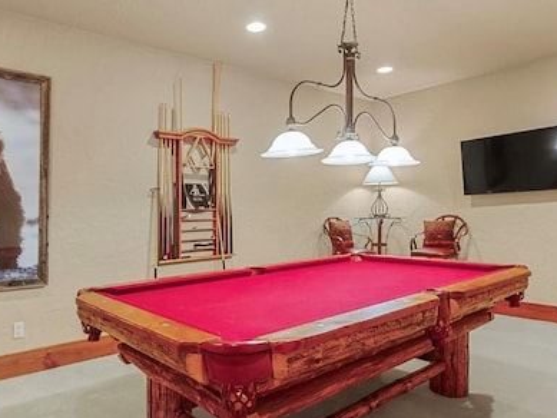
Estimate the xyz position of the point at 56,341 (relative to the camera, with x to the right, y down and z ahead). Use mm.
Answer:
(-1709, 1015, 3041)

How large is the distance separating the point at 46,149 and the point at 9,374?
1.64 meters

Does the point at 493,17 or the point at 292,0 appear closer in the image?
the point at 292,0

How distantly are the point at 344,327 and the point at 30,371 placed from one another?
8.66ft

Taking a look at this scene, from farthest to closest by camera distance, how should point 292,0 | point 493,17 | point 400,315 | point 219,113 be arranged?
point 219,113
point 493,17
point 292,0
point 400,315

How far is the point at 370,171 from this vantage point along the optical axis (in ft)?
18.0

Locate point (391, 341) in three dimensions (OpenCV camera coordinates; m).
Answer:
(0.40, 0.48, 1.57)

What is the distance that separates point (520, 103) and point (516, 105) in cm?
4

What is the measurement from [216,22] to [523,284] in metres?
2.74

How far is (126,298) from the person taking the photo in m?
1.84

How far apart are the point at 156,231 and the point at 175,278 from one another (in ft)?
5.29

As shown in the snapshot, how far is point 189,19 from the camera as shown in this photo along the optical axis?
313 centimetres

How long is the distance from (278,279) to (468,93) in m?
3.83

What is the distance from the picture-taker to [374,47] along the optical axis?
3957 millimetres

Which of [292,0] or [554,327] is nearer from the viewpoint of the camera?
[292,0]

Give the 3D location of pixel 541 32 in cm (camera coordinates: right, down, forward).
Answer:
(221, -151, 382)

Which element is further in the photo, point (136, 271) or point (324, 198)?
point (324, 198)

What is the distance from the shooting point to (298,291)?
2.13 m

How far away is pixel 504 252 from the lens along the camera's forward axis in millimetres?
4844

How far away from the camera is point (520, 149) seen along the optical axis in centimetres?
465

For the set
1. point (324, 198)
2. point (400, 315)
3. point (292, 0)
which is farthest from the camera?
point (324, 198)

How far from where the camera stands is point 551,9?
3.37m

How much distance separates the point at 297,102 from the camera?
508cm
